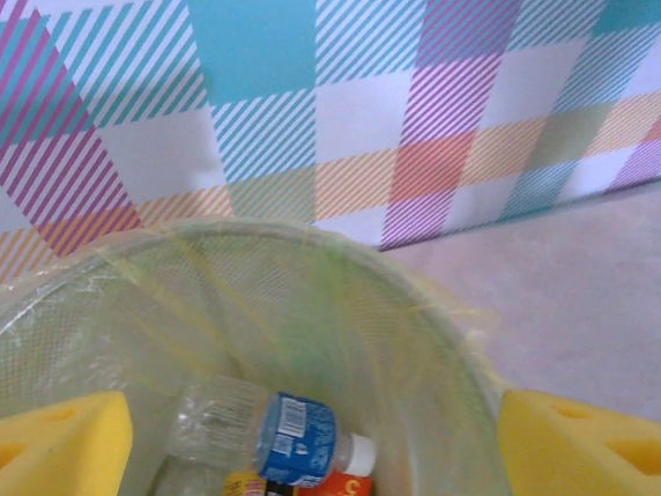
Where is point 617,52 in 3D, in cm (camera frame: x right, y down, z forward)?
(28.2, -19.2, 45.3)

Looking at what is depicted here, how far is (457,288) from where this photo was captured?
0.559m

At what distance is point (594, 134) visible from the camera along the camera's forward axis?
55.2 centimetres

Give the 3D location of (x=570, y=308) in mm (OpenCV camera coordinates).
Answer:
(283, 71, 548)

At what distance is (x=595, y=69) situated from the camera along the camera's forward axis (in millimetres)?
463

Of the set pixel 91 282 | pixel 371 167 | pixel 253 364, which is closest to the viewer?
pixel 91 282

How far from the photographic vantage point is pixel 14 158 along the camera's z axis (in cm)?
33.2

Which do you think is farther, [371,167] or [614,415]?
[371,167]

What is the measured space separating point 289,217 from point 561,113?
316 millimetres

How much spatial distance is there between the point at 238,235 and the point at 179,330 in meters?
0.093

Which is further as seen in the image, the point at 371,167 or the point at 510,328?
the point at 510,328

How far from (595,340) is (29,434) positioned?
57.9 centimetres

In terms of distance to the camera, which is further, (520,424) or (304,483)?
(304,483)

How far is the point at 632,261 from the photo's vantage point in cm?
59.1

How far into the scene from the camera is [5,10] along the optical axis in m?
0.255

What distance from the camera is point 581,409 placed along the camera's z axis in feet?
0.271

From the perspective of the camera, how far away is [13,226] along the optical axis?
1.252ft

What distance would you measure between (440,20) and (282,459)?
1.167 ft

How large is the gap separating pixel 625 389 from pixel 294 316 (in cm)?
40.2

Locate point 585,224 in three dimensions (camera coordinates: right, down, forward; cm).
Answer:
(34.2, -3.1, 62.3)

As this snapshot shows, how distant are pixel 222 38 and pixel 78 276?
0.190 m

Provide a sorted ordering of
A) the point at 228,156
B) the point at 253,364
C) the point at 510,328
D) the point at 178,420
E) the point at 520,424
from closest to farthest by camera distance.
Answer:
the point at 520,424, the point at 178,420, the point at 253,364, the point at 228,156, the point at 510,328

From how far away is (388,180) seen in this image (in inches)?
19.57
